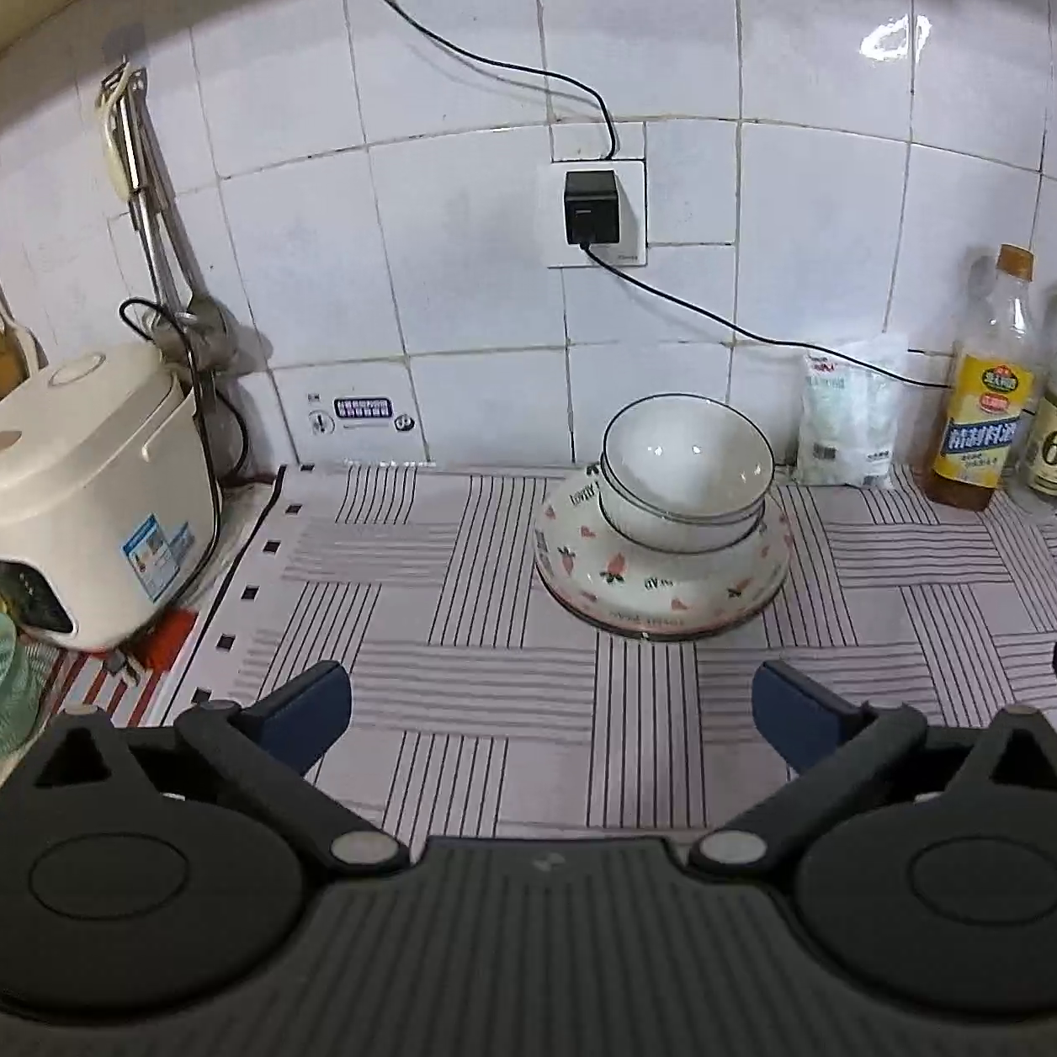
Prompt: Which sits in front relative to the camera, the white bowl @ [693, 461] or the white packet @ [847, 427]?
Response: The white bowl.

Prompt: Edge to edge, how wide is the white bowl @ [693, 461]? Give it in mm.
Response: Approx. 121 mm.

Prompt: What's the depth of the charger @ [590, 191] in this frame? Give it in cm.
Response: Approx. 40.0 cm.

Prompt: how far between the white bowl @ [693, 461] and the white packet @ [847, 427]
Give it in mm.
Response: Approx. 188 mm.

